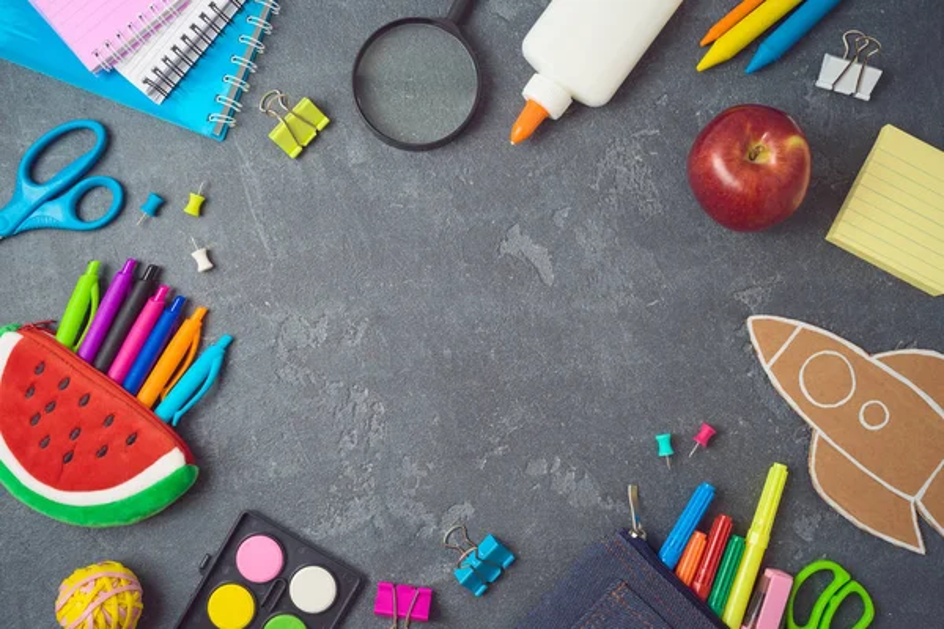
From the lens, the cardboard rocket cutout at (864, 423) is about 30.9 inches away.
The Euclidean distance from the cardboard rocket cutout at (864, 423) to the blue marker at (153, 346) measures 17.6 inches.
The physical width of the purple marker at (107, 312) comes out to 0.5 inches.
The breadth of the cardboard rocket cutout at (864, 423) is about 4.0 inches.
Seen from the camera, the blue marker at (153, 346) lies at a depth of 30.9 inches.
The true width of the red apple at (749, 167) is 3.0 inches.
